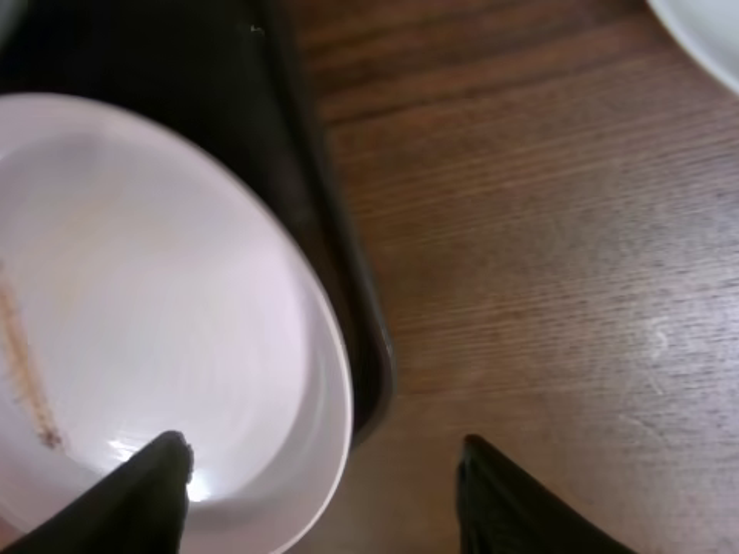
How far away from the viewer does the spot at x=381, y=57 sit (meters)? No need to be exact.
0.14
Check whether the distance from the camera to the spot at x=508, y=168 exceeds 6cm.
Yes
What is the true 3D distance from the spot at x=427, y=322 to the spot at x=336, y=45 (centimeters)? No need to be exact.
9
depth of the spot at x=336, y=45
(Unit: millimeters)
143
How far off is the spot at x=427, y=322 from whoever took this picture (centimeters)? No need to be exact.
18
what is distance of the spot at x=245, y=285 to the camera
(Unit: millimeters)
174
